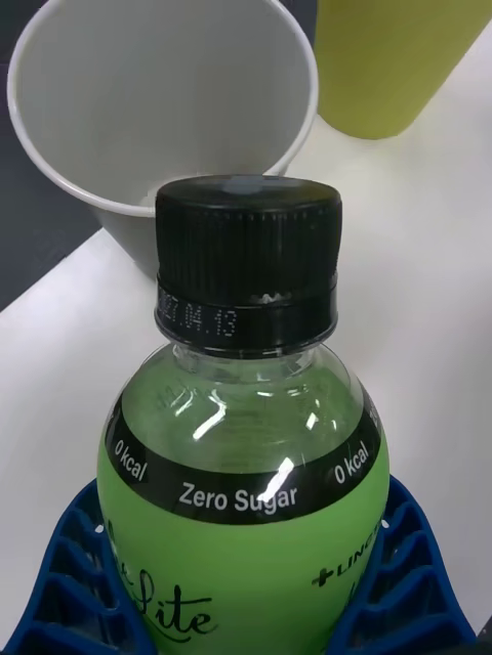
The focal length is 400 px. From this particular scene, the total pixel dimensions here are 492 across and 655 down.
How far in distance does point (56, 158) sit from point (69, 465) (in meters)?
0.300

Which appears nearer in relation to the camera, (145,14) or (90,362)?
(145,14)

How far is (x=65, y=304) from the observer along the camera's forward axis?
1.509 feet

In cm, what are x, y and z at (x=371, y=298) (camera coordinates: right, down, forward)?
(15.3, -3.7, 48.2)

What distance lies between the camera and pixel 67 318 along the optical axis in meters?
0.456

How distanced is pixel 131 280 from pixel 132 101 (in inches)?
7.29

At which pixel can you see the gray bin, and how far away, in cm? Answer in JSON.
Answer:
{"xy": [154, 114], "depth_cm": 40.8}

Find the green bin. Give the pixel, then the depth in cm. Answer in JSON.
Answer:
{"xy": [401, 61], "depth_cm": 40.4}

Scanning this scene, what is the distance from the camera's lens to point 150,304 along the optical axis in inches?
18.30

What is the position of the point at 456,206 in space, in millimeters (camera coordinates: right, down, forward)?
(276, -160, 518)

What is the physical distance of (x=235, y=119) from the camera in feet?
1.315

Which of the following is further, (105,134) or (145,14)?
(105,134)

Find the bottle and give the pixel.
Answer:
[247,481]

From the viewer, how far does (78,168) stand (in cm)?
34.6

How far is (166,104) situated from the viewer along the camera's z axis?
0.402 m

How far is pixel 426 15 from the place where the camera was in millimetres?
351

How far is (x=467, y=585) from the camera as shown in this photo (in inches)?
16.34

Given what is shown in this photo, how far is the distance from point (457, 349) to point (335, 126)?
32.5cm

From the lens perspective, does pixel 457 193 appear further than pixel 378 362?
Yes

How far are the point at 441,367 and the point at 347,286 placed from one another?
0.144m
